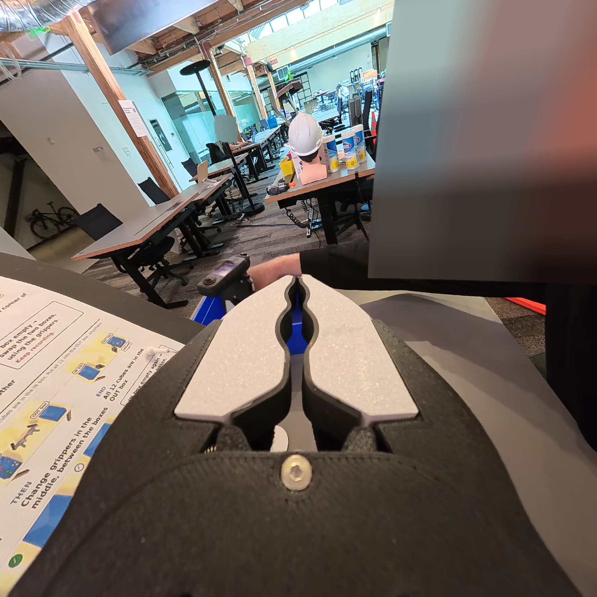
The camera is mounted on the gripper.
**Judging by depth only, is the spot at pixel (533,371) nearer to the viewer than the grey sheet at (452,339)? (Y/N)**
Y

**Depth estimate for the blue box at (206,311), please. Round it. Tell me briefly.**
The blue box at (206,311) sits 63 cm from the camera.

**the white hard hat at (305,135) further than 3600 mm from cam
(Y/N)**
N

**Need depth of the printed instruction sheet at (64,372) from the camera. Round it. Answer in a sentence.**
The printed instruction sheet at (64,372) sits 26 cm from the camera.

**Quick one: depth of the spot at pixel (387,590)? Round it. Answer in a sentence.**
From where the picture was taken, the spot at pixel (387,590) is about 4 cm away.

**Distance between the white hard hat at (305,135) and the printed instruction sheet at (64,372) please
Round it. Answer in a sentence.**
The distance from the white hard hat at (305,135) to the printed instruction sheet at (64,372) is 163 cm.

